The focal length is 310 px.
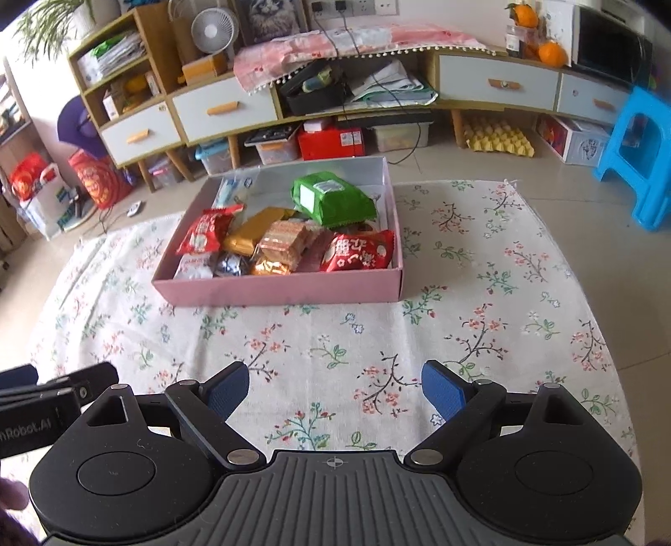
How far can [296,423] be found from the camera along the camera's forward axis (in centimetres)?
22.8

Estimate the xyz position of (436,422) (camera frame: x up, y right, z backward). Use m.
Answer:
(-0.100, 0.076, -0.213)

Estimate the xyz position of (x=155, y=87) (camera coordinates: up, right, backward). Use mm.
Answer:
(798, -715, -893)

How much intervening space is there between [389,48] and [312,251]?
0.845 meters

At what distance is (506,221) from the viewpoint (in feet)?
1.088

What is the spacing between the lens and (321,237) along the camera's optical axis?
0.292m

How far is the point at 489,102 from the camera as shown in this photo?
83.6 cm

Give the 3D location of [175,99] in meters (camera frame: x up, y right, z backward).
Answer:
(0.665, -0.562, -0.839)

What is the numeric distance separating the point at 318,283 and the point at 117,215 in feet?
4.431

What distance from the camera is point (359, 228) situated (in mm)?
310

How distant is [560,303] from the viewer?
251 millimetres

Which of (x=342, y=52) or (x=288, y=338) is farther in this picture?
(x=342, y=52)

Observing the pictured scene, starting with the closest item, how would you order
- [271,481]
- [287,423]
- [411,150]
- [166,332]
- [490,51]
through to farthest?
1. [271,481]
2. [287,423]
3. [166,332]
4. [490,51]
5. [411,150]

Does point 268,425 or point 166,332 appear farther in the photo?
point 166,332

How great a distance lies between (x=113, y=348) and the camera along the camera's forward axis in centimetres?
29.2

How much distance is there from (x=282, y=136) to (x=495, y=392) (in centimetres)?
108.5

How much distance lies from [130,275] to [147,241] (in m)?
0.064

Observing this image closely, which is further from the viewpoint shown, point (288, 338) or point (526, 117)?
point (526, 117)

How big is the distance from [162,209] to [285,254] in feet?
3.556

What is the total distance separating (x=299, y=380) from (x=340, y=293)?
8.5 centimetres

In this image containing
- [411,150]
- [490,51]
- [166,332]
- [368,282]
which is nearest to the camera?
[368,282]

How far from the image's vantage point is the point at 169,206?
3.580ft

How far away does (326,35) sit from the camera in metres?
0.758
